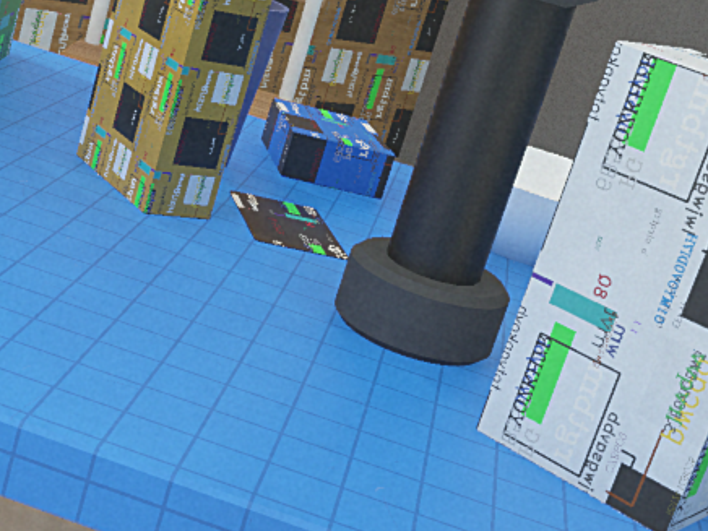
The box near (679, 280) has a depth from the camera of 54.0 centimeters.
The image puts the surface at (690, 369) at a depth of 54.0 centimeters.
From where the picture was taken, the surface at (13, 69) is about 95.8 centimeters away.
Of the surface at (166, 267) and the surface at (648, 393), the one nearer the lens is the surface at (648, 393).
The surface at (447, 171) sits 64.3 centimeters from the camera.
